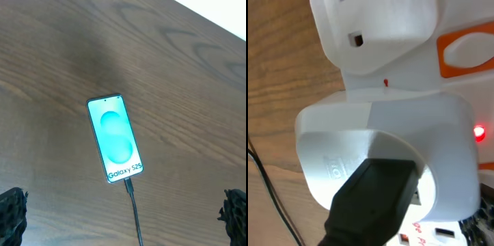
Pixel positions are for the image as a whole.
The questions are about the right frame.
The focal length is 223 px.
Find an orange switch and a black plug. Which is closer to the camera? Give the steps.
Orange switch: at (470, 50), depth ≈ 7.7 cm
Black plug: at (374, 198), depth ≈ 5.2 cm
Depths: 5.2 < 7.7
Answer: black plug
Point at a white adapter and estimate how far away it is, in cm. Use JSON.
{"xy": [395, 137], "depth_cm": 6.5}
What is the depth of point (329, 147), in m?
0.079
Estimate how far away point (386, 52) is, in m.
0.087
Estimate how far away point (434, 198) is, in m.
0.067
